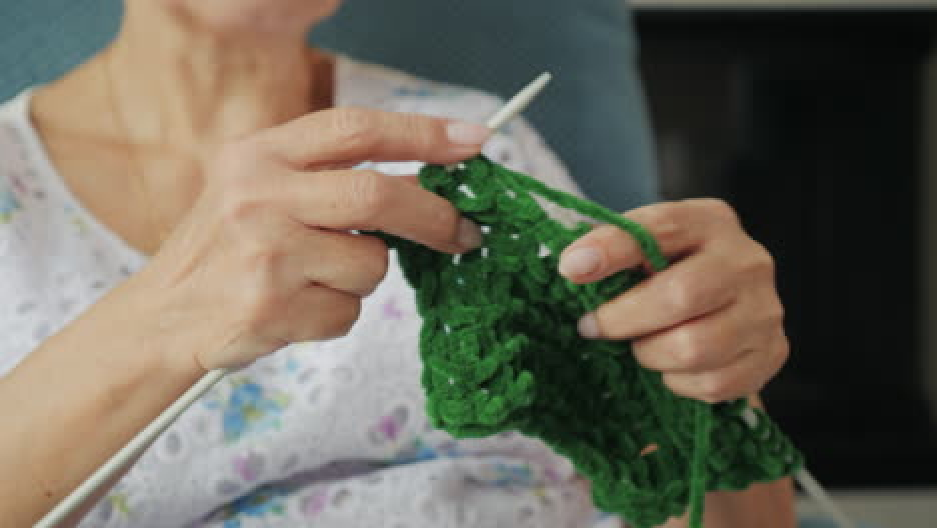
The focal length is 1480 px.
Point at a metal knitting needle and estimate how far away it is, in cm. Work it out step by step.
Location: (519, 103)
Edges: (489, 127), (549, 75)
Size in the image = sqrt((549 - 489)^2 + (127 - 75)^2) = 79 px
Real size ≈ 3.1 cm
Distance from the camera = focal length * real size / size in the image = 1480 * 3.1 / 79 = 58.1 cm
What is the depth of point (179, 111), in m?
0.766
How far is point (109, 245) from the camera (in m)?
0.716
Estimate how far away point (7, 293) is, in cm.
68.2
